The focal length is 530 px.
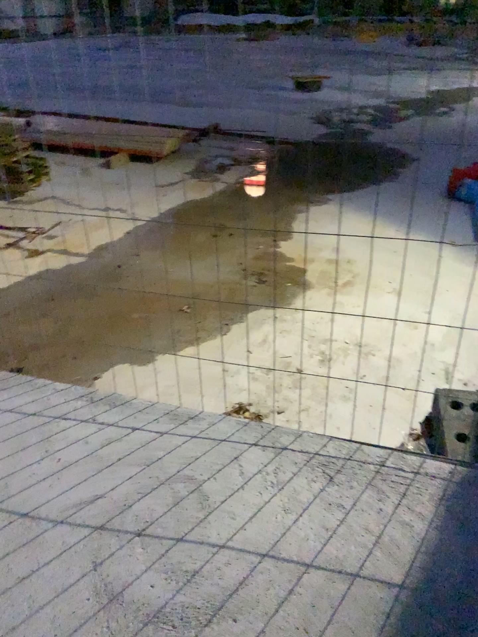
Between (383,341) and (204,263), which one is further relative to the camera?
(204,263)

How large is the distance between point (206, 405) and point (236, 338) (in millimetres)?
537

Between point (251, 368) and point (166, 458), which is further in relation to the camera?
point (251, 368)

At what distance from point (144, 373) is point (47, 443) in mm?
800

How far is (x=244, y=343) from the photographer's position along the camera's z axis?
3045 millimetres

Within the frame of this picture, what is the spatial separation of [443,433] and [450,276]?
172 centimetres

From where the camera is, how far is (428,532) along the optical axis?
1604 millimetres

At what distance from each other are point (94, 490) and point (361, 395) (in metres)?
1.39

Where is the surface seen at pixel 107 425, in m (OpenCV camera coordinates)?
(-0.53, 0.46, 2.14)

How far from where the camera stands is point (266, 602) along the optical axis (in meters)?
1.46

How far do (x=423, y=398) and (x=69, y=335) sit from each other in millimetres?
2037

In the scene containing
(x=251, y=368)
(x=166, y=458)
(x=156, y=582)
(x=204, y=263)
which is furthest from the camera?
(x=204, y=263)

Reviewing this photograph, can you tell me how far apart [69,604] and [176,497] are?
1.46ft

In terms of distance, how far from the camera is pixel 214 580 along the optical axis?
152 centimetres

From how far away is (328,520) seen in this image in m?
1.67

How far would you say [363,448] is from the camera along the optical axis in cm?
194

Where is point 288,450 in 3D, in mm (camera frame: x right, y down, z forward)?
(187, 512, 1948)

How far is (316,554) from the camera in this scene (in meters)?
1.56

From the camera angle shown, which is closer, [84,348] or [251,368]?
[251,368]

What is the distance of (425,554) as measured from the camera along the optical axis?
1.54m

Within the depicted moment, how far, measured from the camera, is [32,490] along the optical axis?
1.85 m

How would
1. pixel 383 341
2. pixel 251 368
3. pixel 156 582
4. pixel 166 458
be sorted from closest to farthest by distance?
pixel 156 582
pixel 166 458
pixel 251 368
pixel 383 341

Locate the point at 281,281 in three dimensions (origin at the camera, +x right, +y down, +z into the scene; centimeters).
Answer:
(31, -21, 373)
